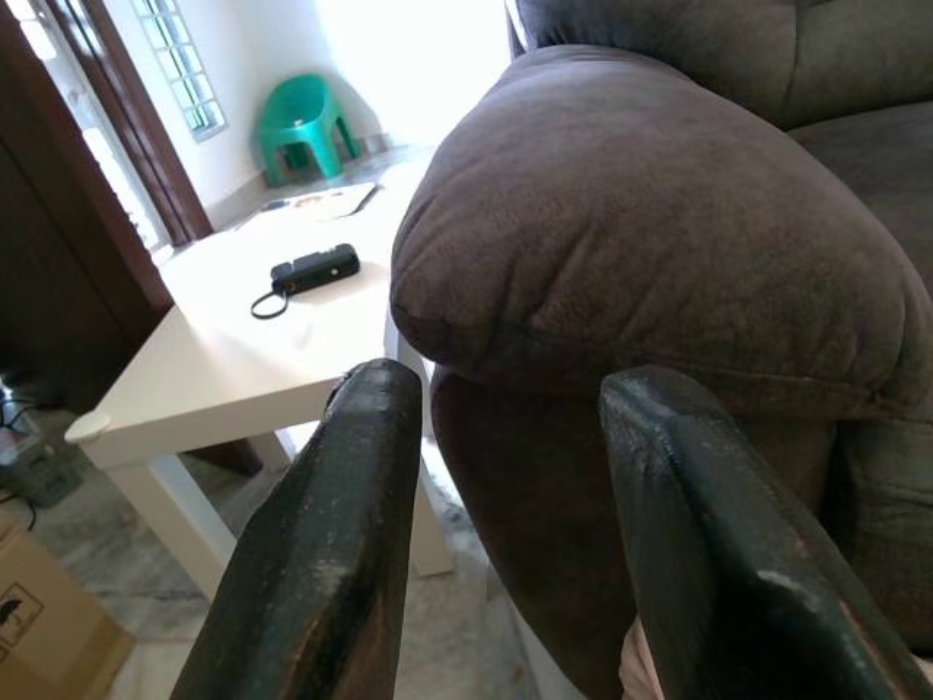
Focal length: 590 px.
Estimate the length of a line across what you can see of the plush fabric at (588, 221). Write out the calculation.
True span ≈ 23.4 cm
Endpoints: (413, 202), (904, 257)
Span in pixels = √((904 − 413)² + (257 − 202)²) = 494 px
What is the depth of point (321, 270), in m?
0.81
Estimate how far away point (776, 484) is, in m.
0.07
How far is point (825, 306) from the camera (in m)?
0.24
